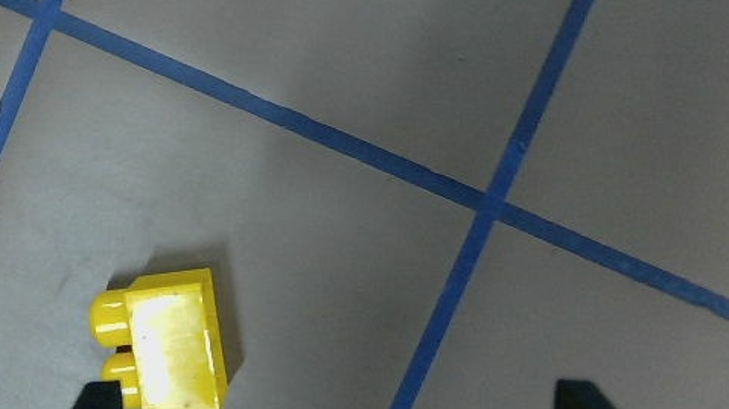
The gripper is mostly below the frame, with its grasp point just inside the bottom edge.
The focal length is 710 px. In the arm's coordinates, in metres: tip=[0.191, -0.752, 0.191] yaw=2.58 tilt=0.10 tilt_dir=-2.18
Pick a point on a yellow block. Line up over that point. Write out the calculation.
Yellow block: at (168, 367)
Going straight down, the gripper lands at: (315, 246)
Gap right in the image: about -0.070 m
Gap up in the image: about -0.050 m
Image right, in the arm's axes = (cos(yaw), sin(yaw)) = (cos(2.58), sin(2.58)) = (-0.846, 0.533)
Image up, in the arm's axes = (-sin(yaw), cos(yaw)) = (-0.533, -0.846)
Move = gap right * image right + gap up * image up = -0.070 * (-0.846, 0.533) + (-0.050) * (-0.533, -0.846) = (0.086, 0.005) m
New position = tip + move = (0.191, -0.752) + (0.086, 0.005) = (0.277, -0.747) m
Length of the move = sqrt(0.086^2 + 0.005^2) = 0.086 m
Lined up to begin with (within 0.02 m)? 0.086 >= 0.02, so no
